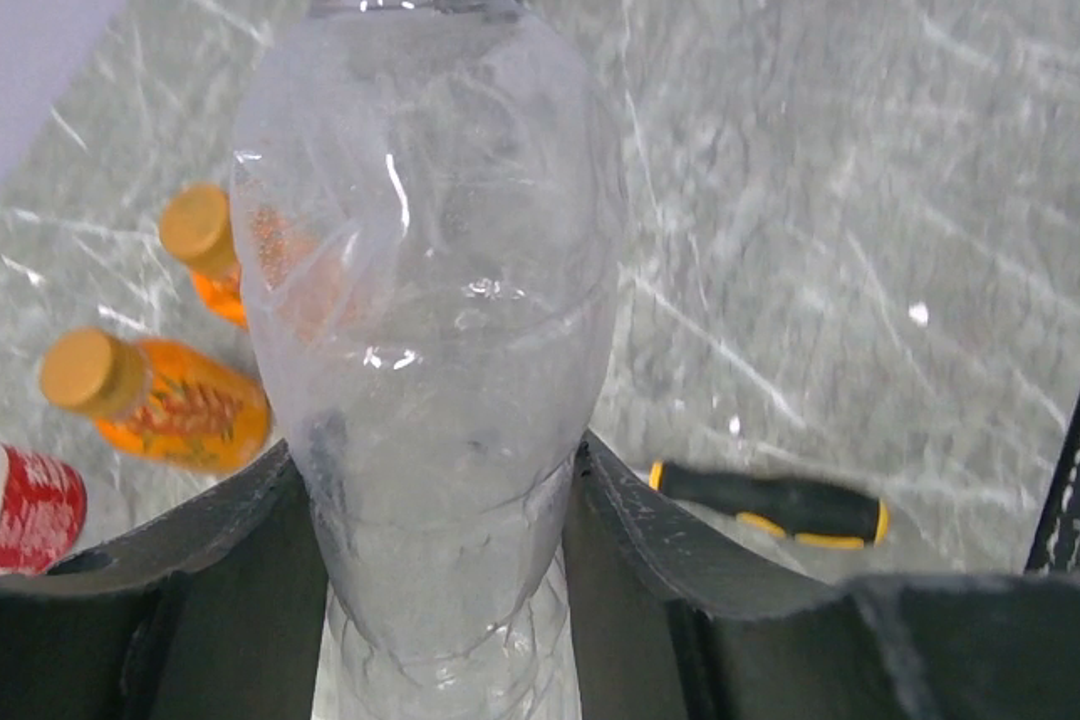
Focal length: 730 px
* **breadth of the orange bottle cap at (94,371):** 4.6 cm
* **the orange bottle cap at (94,371) z-depth:** 32.7 cm
